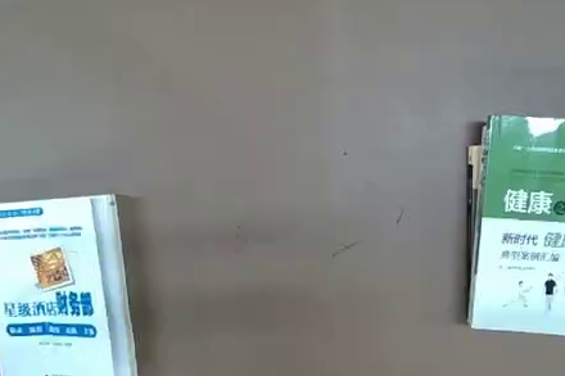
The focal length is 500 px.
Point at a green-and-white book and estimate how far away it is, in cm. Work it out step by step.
Position in the image: (563, 226)
Edges: (544, 333), (562, 119)
Size in pixels = √((562 − 544)² + (333 − 119)²) = 215 px
Physical size ≈ 23.9 cm
Depth = focal length × physical size / size in pixels = 500 × 23.9 / 215 = 55.6 cm
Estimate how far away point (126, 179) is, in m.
0.60
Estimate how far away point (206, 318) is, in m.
0.62
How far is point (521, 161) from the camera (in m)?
0.54
